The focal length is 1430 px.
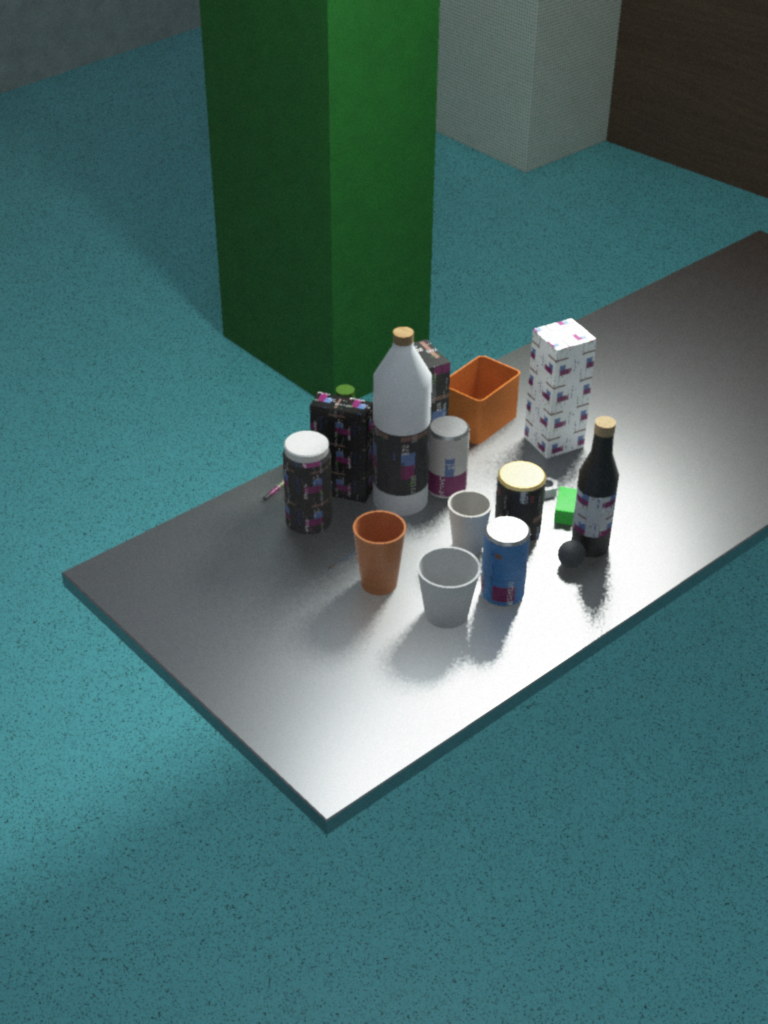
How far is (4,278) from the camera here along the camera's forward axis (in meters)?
4.34

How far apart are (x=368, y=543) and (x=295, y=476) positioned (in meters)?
0.18

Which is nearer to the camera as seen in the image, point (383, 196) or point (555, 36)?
point (383, 196)

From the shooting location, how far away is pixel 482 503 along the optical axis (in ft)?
7.13

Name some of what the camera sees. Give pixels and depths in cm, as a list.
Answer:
- jar (307,482): 215.1 cm

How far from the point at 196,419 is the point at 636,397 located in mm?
1546

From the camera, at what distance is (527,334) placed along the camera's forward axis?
161.66 inches

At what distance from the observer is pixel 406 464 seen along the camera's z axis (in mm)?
2198

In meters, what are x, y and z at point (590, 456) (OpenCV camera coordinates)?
(0.303, -0.081, 2.095)

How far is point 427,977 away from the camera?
2446 millimetres

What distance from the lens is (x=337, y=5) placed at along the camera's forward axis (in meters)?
3.15

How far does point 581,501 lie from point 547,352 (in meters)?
0.28

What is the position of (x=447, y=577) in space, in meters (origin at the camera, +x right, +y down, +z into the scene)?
(0.093, 0.096, 2.083)

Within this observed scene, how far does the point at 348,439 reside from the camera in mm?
2217

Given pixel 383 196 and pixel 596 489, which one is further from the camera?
pixel 383 196

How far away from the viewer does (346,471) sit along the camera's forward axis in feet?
7.40

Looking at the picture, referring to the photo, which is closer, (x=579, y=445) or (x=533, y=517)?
(x=533, y=517)

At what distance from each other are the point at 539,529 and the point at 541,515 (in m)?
0.03
